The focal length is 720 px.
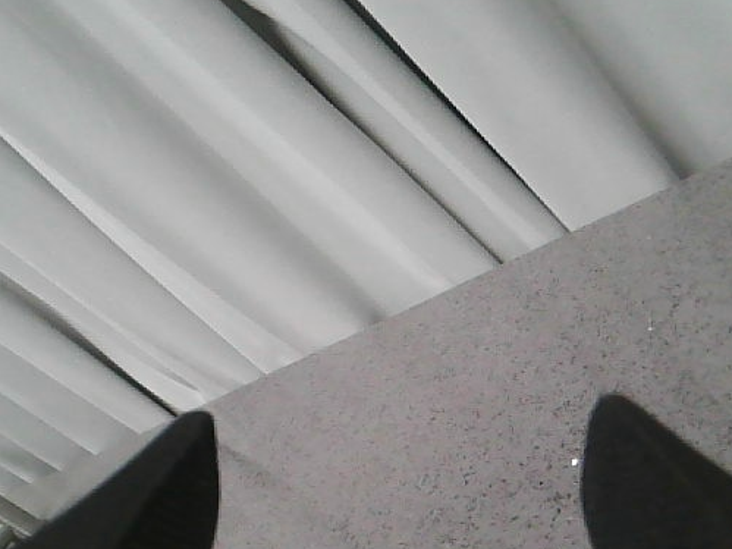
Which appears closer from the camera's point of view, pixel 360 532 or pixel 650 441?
pixel 650 441

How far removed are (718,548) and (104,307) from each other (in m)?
0.858

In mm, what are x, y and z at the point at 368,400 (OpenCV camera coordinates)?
(3, 113, 653)

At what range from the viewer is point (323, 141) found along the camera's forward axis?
0.614 meters

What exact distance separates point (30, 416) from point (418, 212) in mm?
881

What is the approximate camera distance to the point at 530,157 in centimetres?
55.2

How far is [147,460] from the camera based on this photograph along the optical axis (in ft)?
0.317

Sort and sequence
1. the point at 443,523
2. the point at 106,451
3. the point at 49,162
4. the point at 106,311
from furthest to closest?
1. the point at 106,451
2. the point at 106,311
3. the point at 49,162
4. the point at 443,523

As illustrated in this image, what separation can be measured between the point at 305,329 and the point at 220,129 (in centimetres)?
24.8

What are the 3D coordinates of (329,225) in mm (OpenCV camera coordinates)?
(-36, -48, 701)

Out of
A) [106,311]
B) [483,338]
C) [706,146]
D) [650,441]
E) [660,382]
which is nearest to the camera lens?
[650,441]

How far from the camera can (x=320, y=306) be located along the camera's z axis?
774mm

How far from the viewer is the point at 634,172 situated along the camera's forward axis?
536mm

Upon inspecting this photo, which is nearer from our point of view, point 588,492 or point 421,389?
point 588,492

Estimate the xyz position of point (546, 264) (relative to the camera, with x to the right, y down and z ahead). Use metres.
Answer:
(0.149, -0.008, 0.584)

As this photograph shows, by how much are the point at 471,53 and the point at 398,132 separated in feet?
0.343

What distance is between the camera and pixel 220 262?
762 mm

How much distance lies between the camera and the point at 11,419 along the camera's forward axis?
4.091 ft

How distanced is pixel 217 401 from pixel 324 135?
479 mm

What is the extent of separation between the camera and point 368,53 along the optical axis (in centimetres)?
53.6

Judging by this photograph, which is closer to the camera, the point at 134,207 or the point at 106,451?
the point at 134,207

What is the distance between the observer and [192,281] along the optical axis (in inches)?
31.34

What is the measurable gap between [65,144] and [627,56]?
501 millimetres
